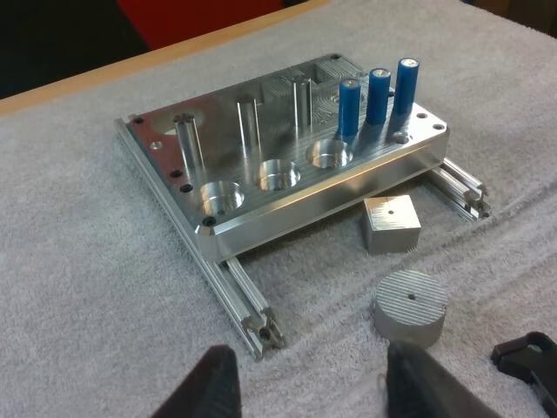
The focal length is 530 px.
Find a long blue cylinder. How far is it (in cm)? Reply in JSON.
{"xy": [351, 87], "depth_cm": 44.2}
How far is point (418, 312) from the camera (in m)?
0.364
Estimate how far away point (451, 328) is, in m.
0.386
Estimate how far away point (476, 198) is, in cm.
46.2
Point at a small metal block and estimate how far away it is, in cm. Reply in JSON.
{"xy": [392, 224], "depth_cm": 42.6}
